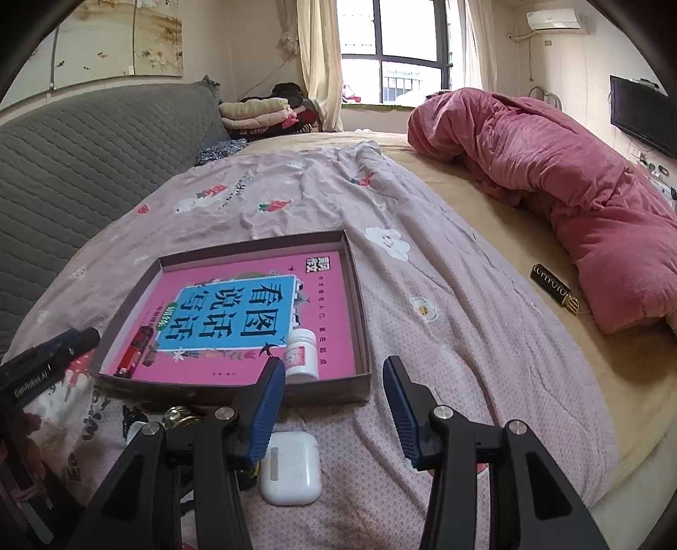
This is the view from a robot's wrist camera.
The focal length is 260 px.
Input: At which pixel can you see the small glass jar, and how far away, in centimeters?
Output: Small glass jar not found
Input: What is the distance between the camera and the white earbud case @ 290,472?
Output: 14.6cm
Input: What's the range from the camera to the bedspread @ 444,360?
Output: 22.5cm
